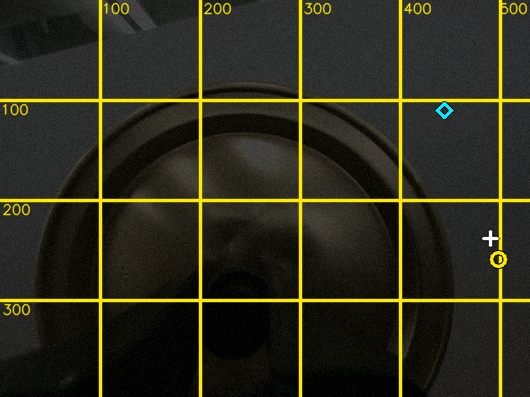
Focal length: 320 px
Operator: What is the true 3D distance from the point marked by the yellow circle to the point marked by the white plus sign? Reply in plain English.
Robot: ~3.5 centimetres
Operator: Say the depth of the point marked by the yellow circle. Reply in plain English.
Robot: It's about 44.5 centimetres away.
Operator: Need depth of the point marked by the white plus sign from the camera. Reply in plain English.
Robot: 44.1 centimetres, roughly.
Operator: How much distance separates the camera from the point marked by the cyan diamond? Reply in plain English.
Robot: The depth is 45.6 centimetres.
